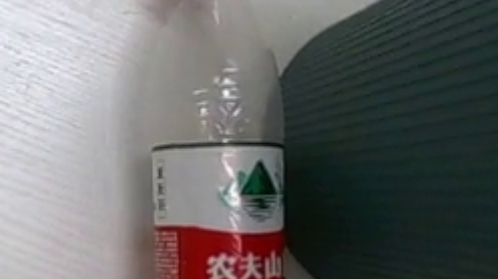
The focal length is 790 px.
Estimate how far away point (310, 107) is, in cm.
37.6
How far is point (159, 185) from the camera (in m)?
0.361
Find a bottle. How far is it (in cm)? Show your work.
Pixel: (215, 89)
Edge pixels: (154, 173), (282, 172)
Apparent size = √((282 − 154)² + (173 − 172)²) = 128 px
Real size ≈ 5.8 cm
Distance = focal length × real size / apparent size = 790 × 5.8 / 128 = 35.8 cm
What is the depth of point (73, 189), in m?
0.379
